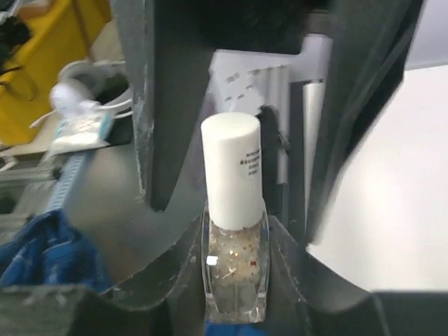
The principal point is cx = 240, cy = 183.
1. Roughly where is the small whitish glitter polish bottle relative to the camera, in mm? Use x right, y up, z forward for the axes and give x, y, z.
[-1, -20, 111]
